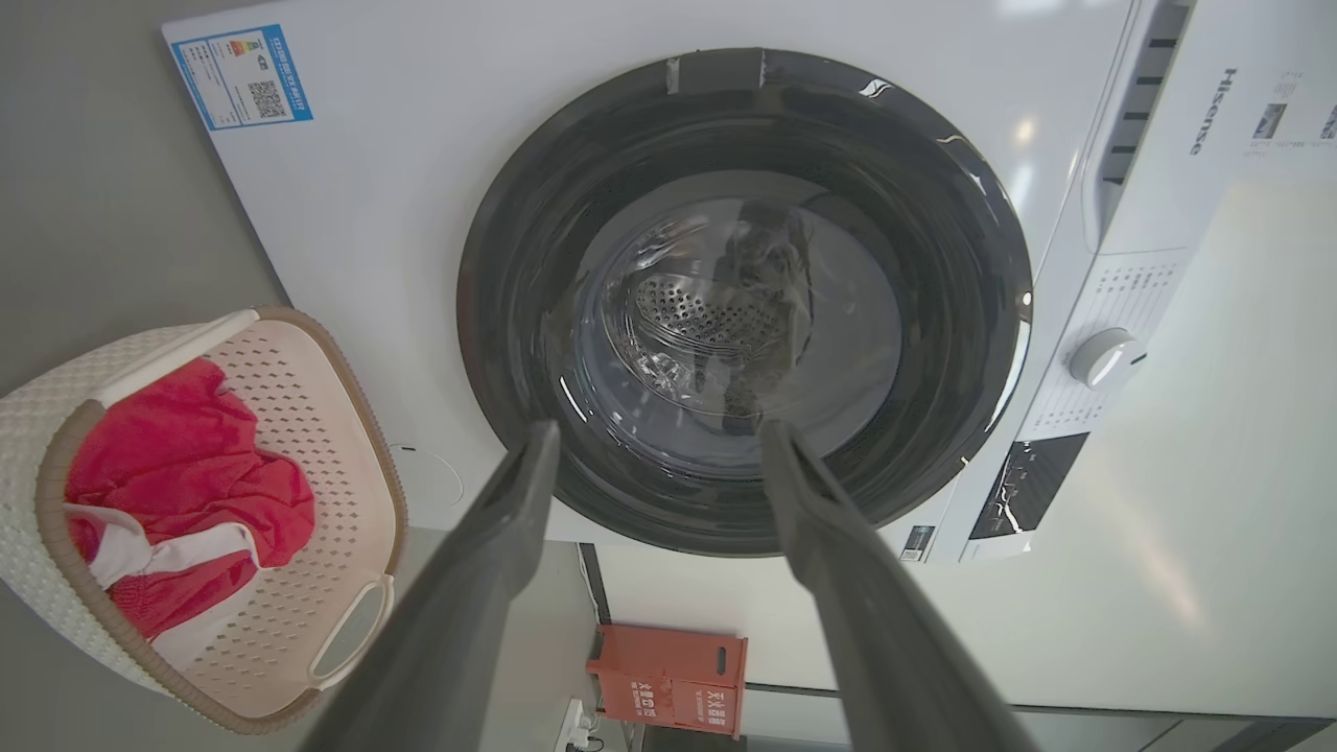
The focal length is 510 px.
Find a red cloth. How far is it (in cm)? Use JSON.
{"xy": [173, 468], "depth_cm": 40.6}
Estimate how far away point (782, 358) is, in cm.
56.6
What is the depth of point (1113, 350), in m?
0.489
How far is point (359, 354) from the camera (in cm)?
56.7
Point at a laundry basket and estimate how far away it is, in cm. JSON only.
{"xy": [253, 685], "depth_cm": 40.6}
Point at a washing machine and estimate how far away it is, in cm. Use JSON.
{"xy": [661, 222], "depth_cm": 46.1}
